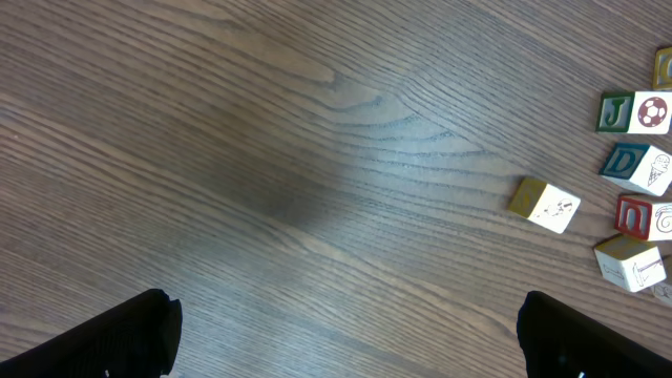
Is the animal cube at <542, 204> the wrong answer to 'which is more to the right in this image, the animal cube at <542, 204> or the red-faced cube at <643, 213>?'
=> yes
In the camera image, which one lacks the other on its right side: the red-faced cube at <643, 213> or the animal cube at <542, 204>?
=> the red-faced cube
